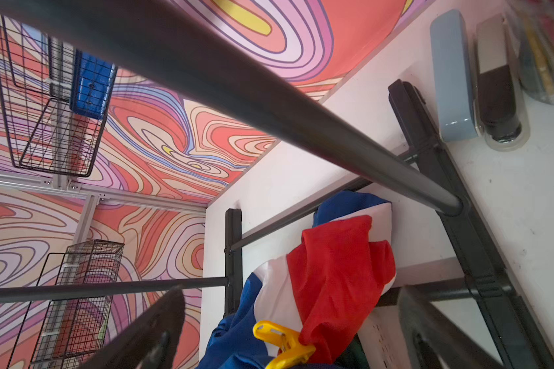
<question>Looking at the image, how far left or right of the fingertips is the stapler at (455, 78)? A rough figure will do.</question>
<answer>0.20 metres right</answer>
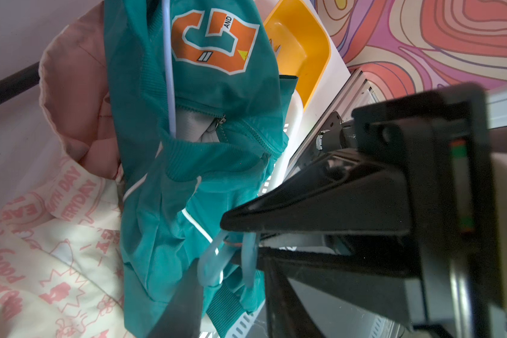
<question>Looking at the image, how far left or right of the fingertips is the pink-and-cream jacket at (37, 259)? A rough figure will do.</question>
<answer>0.14 metres left</answer>
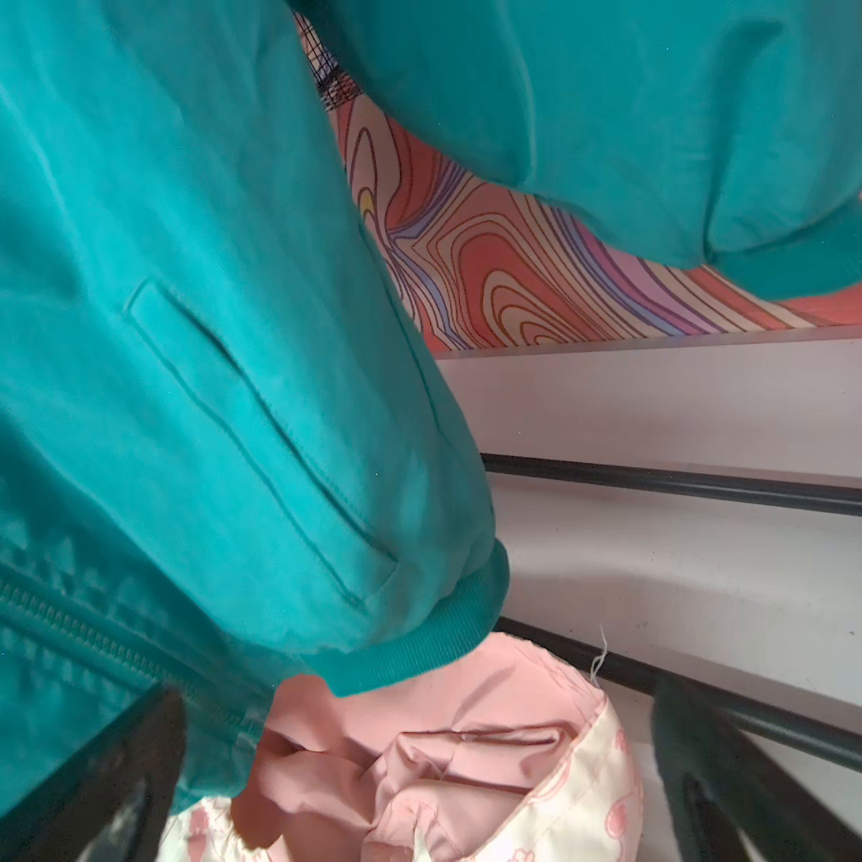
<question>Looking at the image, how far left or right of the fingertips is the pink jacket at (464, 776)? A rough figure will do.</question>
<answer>0.02 metres right</answer>
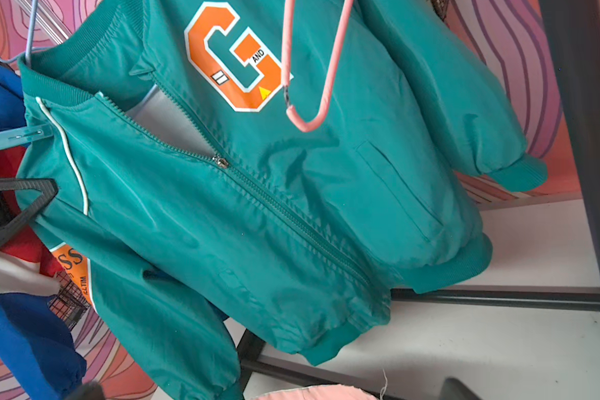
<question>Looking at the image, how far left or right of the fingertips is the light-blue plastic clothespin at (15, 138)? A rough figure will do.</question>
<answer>0.28 metres left</answer>
